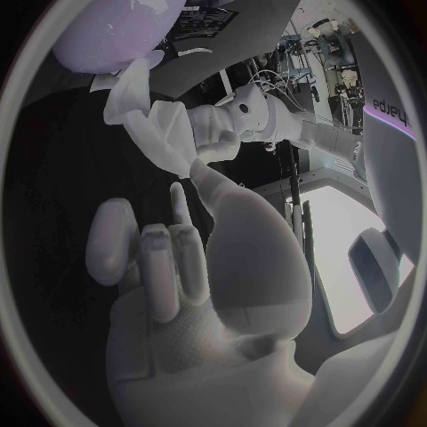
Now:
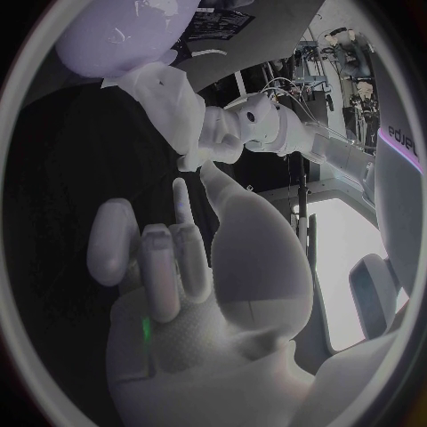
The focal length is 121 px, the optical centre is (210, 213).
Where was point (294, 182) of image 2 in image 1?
[285, 174]
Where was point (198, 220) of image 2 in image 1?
[193, 221]
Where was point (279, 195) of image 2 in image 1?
[271, 189]
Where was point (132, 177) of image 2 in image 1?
[124, 183]
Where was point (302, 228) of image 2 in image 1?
[297, 216]
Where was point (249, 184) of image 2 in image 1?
[240, 181]
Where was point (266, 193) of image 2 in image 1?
[258, 189]
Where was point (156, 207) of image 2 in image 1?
[149, 212]
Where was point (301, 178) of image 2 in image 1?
[291, 167]
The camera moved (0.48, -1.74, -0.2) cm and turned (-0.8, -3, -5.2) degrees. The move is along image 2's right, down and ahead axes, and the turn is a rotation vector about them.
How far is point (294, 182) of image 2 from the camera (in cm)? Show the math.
Same point in image 1: (285, 174)
Lens distortion: too large to triangulate
Estimated depth ≈ 241.9 cm
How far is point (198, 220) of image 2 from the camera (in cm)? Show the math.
Same point in image 1: (193, 221)
Lens distortion: small
With the camera's turn undone = (193, 221) rotated by (0.8, 3, 5.2) degrees = (199, 218)
Parallax in y = 218 - 220 = -2 px, too small to triangulate
Estimated depth ≈ 112.9 cm
